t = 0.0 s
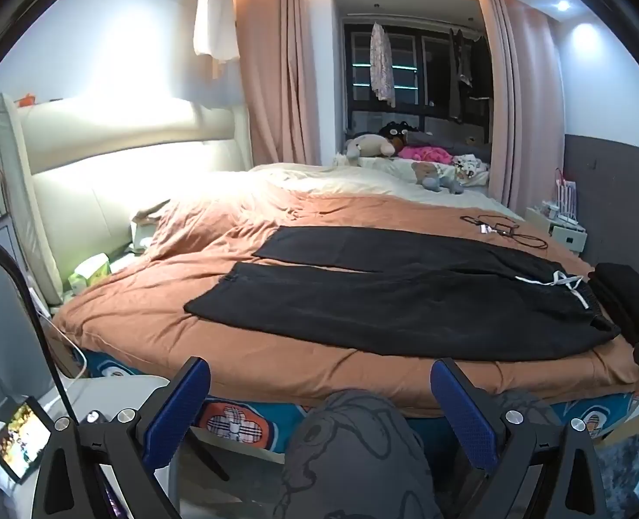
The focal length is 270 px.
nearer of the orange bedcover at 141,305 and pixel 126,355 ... Pixel 126,355
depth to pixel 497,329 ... 0.363 m
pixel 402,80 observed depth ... 2.138 m
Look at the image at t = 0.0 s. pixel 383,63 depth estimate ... 1.672 m
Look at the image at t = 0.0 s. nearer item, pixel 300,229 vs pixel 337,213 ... Pixel 300,229
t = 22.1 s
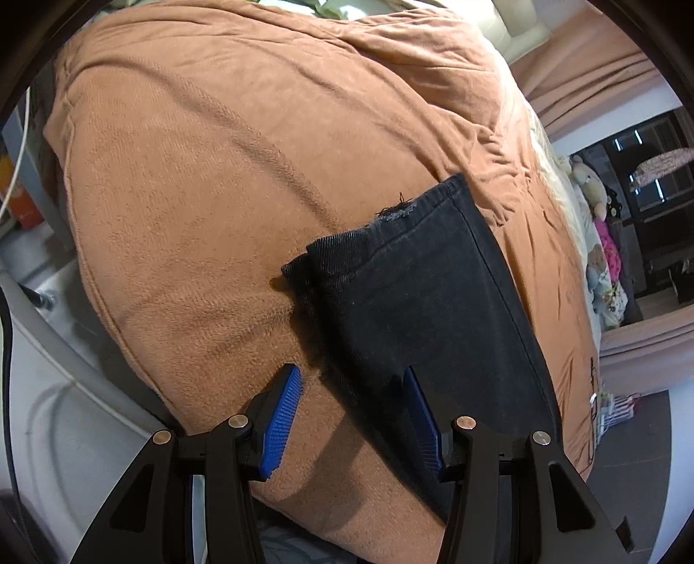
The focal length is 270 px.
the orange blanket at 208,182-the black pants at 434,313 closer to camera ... The orange blanket
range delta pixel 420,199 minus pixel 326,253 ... 0.068 m
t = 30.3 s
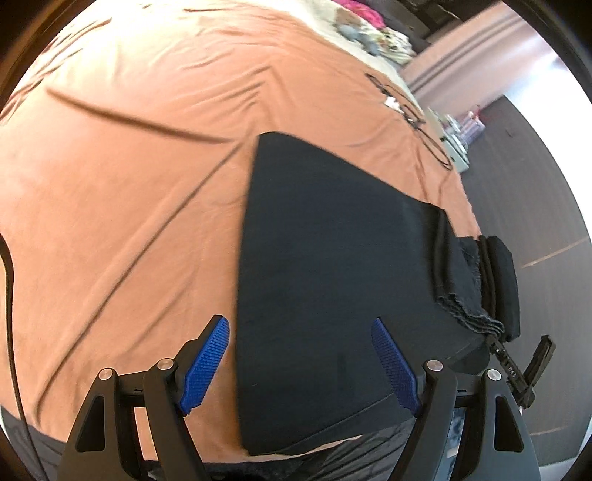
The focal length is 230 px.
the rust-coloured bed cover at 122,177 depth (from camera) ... 0.142 m
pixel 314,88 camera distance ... 0.324 m
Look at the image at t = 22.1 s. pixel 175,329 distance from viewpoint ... 0.086 m
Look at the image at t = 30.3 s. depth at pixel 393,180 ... 0.347 m
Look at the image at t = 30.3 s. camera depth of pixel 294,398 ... 0.152 m
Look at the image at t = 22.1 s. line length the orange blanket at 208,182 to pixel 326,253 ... 0.070 m
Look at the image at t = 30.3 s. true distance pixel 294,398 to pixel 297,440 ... 0.040 m
